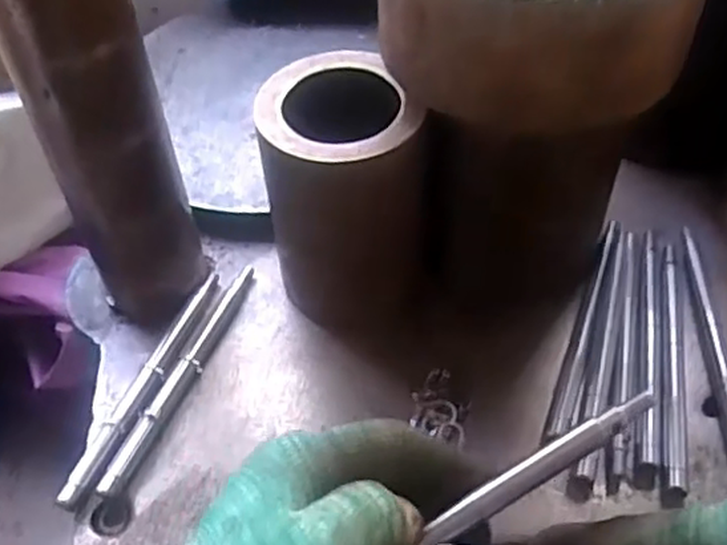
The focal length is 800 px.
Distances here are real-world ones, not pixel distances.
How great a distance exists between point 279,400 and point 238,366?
0.034 metres

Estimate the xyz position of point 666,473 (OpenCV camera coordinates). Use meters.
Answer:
(0.152, 0.101, 0.406)

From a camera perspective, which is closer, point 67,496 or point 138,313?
point 67,496

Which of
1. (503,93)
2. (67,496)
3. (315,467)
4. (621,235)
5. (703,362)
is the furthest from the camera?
(621,235)

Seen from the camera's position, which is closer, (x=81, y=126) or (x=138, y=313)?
(x=81, y=126)

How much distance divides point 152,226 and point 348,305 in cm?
12.1

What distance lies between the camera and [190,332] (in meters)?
0.470

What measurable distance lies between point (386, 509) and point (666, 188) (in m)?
0.372

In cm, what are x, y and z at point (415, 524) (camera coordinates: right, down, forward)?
(1.8, 9.0, 28.6)

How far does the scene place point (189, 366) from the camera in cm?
45.0

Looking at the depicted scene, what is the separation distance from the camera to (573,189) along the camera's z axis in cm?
44.2

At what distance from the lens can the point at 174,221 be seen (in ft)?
1.497

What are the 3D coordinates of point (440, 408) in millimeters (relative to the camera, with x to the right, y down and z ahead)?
(41, 73, 430)

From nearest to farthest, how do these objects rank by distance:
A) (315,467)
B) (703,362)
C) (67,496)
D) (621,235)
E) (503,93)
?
1. (315,467)
2. (503,93)
3. (67,496)
4. (703,362)
5. (621,235)

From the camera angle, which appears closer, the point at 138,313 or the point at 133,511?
the point at 133,511

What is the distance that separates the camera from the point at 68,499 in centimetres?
39.9

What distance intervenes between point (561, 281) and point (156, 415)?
0.811 feet

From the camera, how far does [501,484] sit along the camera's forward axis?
30.0cm

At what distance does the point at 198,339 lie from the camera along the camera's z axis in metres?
0.467

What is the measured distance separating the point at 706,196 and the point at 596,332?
0.161 m

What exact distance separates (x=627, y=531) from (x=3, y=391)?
819mm

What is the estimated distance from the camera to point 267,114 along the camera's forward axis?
0.400 meters

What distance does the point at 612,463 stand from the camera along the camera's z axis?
0.410 m
